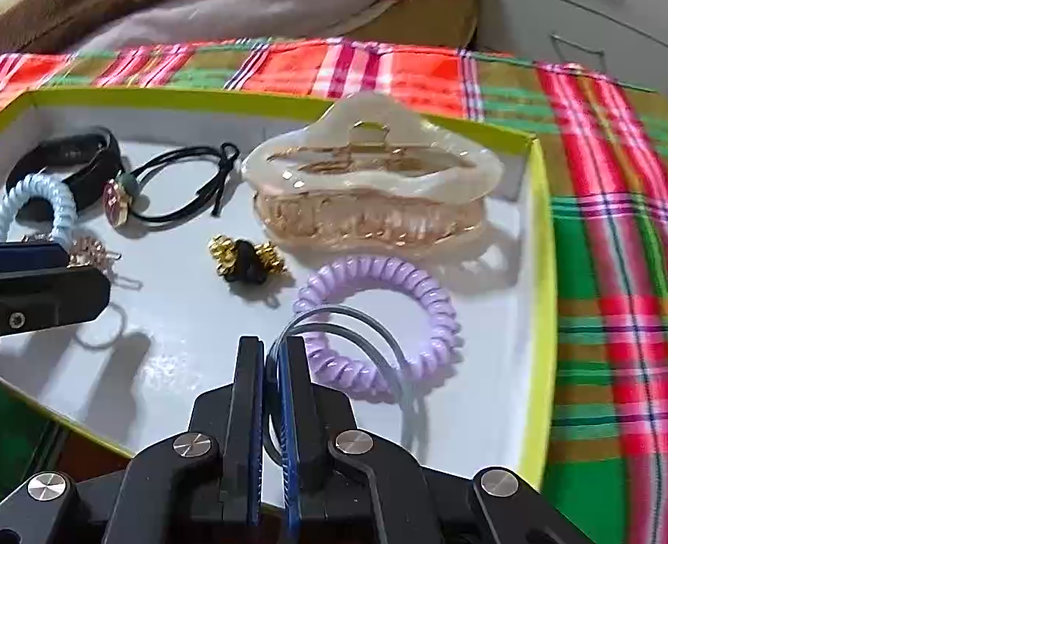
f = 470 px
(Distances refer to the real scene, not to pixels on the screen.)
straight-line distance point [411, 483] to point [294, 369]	4.1 cm
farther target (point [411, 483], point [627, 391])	point [627, 391]
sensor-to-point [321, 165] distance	16.1 cm
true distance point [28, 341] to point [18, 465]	5.0 cm
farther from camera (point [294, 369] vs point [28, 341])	point [28, 341]
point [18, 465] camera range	12.2 cm
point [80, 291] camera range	13.4 cm
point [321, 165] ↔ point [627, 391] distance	13.7 cm
